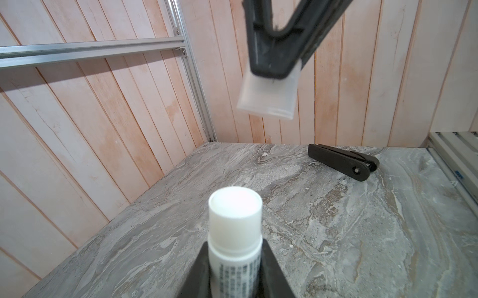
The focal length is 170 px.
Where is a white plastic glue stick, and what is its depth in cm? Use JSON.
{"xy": [234, 237], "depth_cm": 6.7}
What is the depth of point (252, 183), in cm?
44.4
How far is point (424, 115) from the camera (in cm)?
44.3
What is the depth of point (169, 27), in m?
0.606
